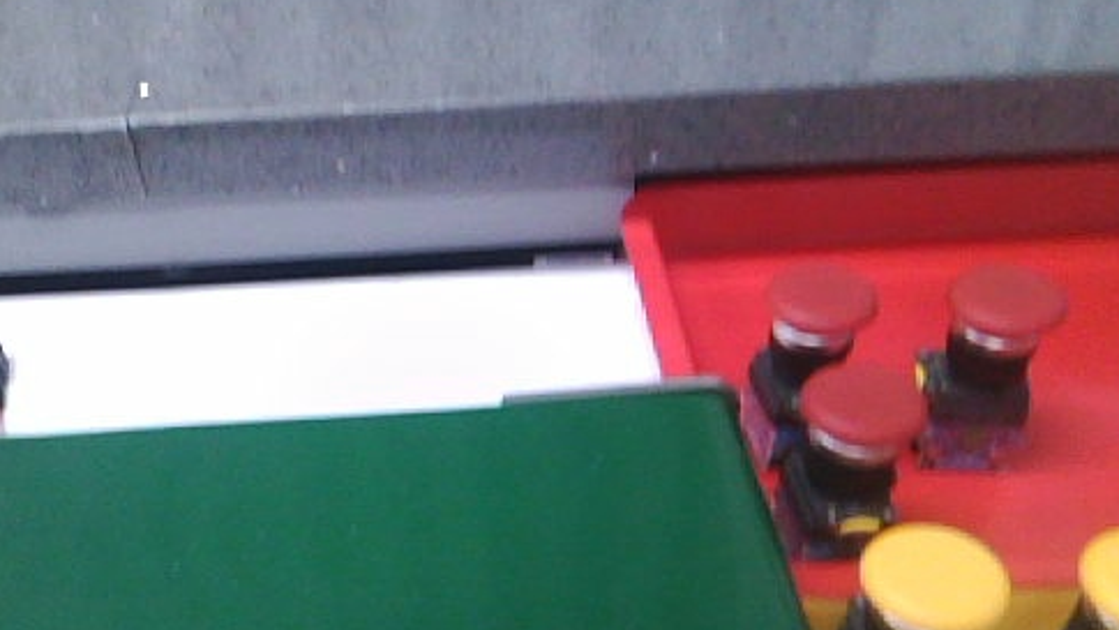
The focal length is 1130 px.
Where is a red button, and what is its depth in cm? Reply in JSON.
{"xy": [827, 301], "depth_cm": 40.4}
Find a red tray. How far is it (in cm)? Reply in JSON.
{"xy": [709, 243], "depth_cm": 54.0}
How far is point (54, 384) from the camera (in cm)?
51.8
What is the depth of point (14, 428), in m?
0.500
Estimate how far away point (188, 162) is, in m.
0.503
